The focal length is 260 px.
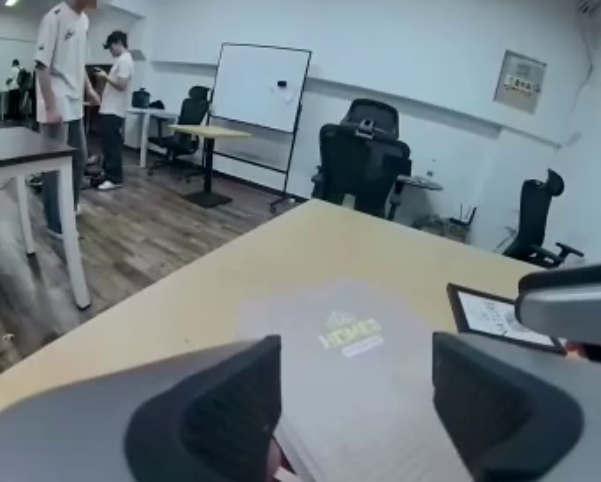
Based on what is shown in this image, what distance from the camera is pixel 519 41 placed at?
1.54 m

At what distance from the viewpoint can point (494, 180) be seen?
213.6 centimetres

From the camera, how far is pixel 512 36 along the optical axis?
1551mm

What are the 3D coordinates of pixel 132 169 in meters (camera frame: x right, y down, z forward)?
(-2.211, -0.861, 3.205)

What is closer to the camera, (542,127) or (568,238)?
(568,238)

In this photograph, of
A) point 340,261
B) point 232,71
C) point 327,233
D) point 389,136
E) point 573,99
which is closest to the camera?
point 340,261

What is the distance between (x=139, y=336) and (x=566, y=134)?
3.23 metres

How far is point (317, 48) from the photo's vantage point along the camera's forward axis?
95.28 inches

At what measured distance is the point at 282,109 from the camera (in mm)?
2649

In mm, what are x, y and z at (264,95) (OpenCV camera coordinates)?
(-443, -1574, 2679)

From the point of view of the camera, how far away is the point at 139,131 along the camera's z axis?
3836mm

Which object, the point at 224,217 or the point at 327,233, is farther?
the point at 224,217

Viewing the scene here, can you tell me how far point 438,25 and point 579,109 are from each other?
1.64 m

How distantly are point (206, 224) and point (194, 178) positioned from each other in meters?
1.30

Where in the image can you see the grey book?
[355, 361]

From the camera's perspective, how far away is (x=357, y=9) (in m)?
2.10

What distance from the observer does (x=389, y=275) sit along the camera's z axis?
0.50 meters

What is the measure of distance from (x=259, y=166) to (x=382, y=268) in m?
2.81
